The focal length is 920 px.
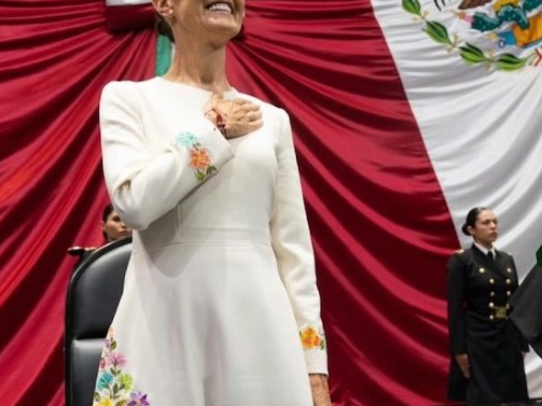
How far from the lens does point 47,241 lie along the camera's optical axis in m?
3.88

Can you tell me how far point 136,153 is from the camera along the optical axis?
117 centimetres

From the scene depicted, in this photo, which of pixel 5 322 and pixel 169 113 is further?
pixel 5 322

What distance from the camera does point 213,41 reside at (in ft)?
4.22

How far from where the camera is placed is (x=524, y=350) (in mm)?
4414

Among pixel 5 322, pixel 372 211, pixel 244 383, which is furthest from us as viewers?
pixel 372 211

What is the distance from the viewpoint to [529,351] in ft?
15.6

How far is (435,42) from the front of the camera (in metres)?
4.79

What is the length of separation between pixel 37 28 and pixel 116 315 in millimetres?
3192

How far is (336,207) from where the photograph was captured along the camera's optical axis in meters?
4.41

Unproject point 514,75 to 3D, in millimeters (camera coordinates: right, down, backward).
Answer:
(1268, -665, -4894)

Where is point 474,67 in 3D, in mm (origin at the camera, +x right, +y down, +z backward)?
(1056, -707, -4858)

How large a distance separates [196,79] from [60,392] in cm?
283

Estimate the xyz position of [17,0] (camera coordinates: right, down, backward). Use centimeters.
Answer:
(-113, -91, -403)

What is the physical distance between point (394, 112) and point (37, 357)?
212 cm

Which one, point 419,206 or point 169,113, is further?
point 419,206

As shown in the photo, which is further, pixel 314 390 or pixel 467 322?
pixel 467 322

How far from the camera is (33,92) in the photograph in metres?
4.01

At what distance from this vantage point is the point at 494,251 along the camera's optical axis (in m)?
4.40

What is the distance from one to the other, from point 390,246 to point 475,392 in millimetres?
783

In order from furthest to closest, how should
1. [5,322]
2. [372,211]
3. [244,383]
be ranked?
[372,211] > [5,322] > [244,383]

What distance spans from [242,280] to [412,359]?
3487mm

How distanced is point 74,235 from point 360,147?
1.47 meters
